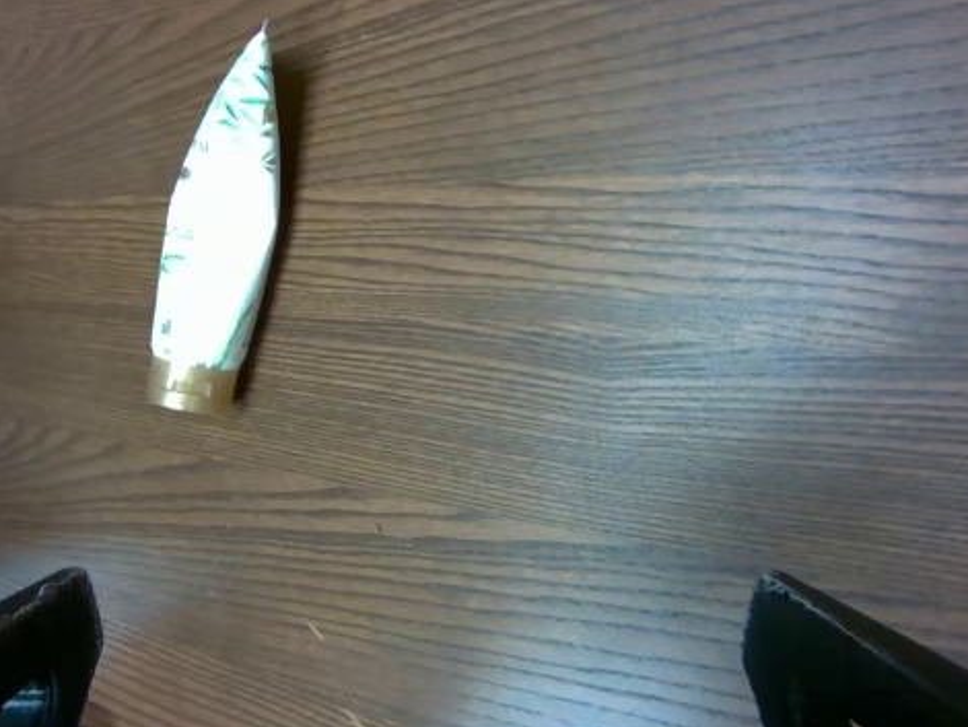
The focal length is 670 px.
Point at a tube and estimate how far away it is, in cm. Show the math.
Pixel: (221, 229)
Endpoints: (194, 410), (247, 43)
Size in the image = sqrt((247 - 194)^2 + (410 - 43)^2) = 371 px
Physical size: about 20.2 cm
Depth = focal length * physical size / size in the image = 670 * 20.2 / 371 = 36.5 cm
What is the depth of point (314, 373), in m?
0.38
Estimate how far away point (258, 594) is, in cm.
39.2
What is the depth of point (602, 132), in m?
0.30
